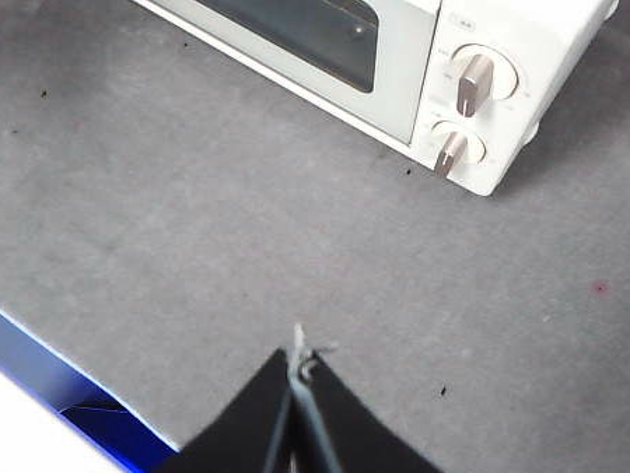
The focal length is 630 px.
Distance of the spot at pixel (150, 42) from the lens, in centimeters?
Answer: Roughly 53.3 centimeters from the viewpoint.
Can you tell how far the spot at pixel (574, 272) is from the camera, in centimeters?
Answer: That's 45.5 centimeters.
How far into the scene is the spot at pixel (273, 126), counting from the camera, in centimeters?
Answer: Approximately 50.3 centimeters.
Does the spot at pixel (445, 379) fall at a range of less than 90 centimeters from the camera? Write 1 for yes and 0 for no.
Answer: 1
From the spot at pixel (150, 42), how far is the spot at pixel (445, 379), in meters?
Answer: Around 0.361 meters, point to point.
